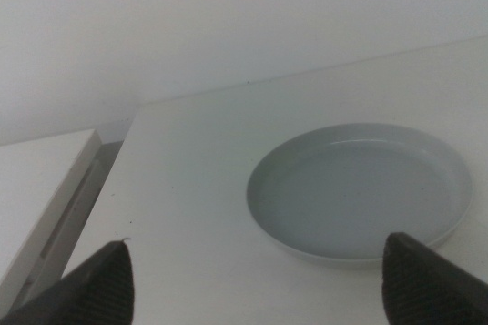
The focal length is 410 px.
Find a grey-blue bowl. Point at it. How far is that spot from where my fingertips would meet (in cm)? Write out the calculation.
Where the fingertips would meet: at (258, 268), depth ≈ 11.9 cm
Grey-blue bowl: at (360, 192), depth ≈ 36.6 cm
Forward = object depth − fingertip depth = 36.6 − 11.9 = 24.7 cm
Right of the fingertips ≈ 9.9 cm
Down from the fingertips ≈ -0.3 cm
Straight-line distance = √(forward² + right² + down²) = √(24.7² + 9.9² + (-0.3)²) = 26.6 cm
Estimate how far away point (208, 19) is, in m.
0.565
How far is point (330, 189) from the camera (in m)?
0.378
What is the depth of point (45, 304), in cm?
8.3
